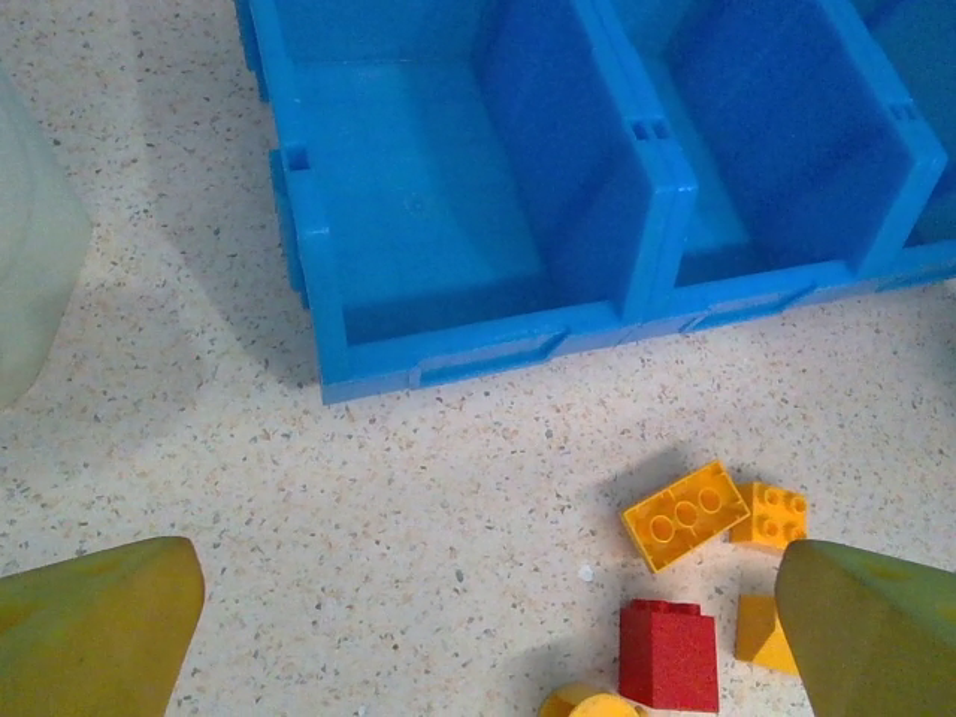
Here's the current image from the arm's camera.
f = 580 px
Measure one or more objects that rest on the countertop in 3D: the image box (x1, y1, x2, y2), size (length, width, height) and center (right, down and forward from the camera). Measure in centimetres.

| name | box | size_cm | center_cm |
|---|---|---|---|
| red toy block | [618, 599, 718, 713] | [4.1, 3.5, 3.2] | [8.4, 13.5, 26.5] |
| yellow toy block | [621, 462, 750, 572] | [6.1, 3.2, 2.2] | [10.3, 8.1, 29.6] |

